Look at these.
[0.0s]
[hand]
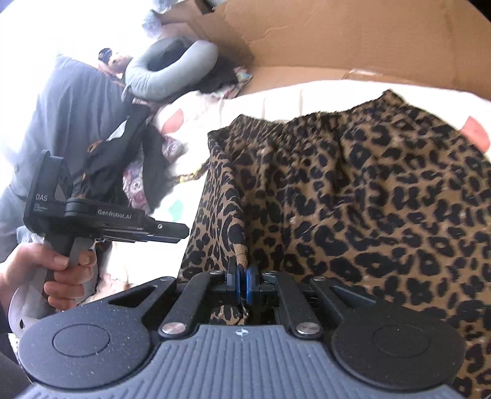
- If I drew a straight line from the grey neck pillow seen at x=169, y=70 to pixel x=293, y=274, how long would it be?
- Best guess: 55 cm.
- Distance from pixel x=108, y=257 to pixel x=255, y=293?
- That's roughly 50 cm.
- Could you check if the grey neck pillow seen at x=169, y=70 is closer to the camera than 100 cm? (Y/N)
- Y
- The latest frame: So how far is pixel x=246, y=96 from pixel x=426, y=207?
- Just about 40 cm.
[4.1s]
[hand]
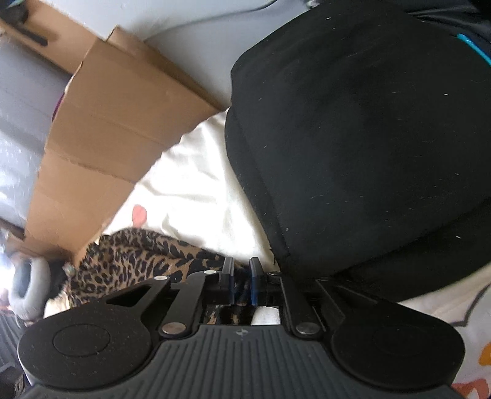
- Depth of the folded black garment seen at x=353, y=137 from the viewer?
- The camera is 12 cm from the folded black garment seen at x=353, y=137.
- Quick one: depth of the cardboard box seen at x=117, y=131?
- Its depth is about 30 cm.
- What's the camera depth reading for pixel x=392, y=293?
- It's 10 cm away.
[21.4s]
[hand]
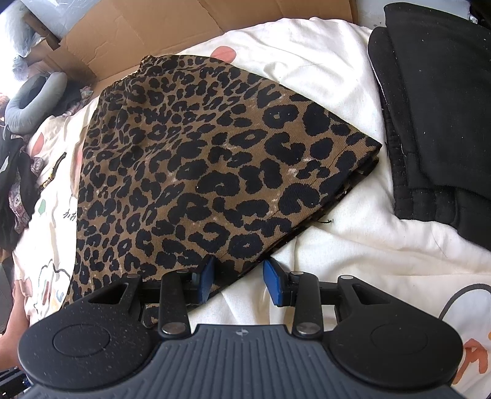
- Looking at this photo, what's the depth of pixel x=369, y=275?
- About 12 cm from the camera.
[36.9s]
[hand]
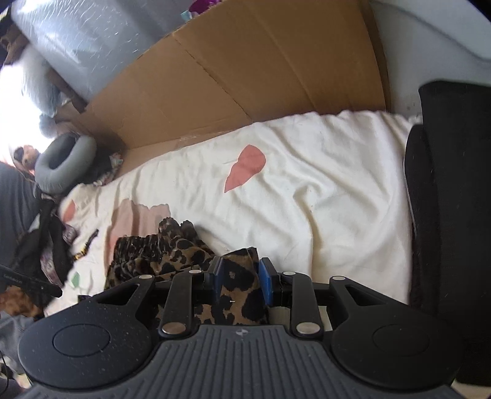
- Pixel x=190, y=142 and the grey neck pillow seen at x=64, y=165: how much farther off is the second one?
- 9 cm.
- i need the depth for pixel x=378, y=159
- I'd estimate 20 cm.
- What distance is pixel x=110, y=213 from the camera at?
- Estimated at 45 cm.
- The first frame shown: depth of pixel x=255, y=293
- I'd say 9 cm.
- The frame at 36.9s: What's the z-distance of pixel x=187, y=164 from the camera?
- The depth is 39 cm.
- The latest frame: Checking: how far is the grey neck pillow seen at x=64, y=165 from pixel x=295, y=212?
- I get 72 cm.
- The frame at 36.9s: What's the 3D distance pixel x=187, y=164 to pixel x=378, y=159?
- roughly 31 cm
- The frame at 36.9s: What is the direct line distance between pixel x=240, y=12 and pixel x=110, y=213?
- Somewhere around 46 cm.
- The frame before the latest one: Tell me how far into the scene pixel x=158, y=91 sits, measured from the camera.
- That's 26 cm.
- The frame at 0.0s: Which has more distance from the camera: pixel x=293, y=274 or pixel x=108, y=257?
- Pixel x=108, y=257, it's more distant.
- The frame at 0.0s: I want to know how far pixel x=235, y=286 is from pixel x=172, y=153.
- About 42 cm apart.
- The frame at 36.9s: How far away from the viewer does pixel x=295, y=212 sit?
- Its depth is about 23 cm.
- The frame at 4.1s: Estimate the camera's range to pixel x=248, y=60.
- Maybe 24 cm.
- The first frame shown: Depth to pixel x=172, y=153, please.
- Roughly 46 cm from the viewpoint.
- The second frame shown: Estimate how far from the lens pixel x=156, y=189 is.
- Depth: 31 cm.
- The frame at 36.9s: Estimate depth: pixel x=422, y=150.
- About 16 cm from the camera.
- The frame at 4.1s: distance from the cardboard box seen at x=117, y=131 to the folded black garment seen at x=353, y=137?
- roughly 32 cm
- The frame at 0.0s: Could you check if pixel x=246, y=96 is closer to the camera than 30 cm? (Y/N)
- N
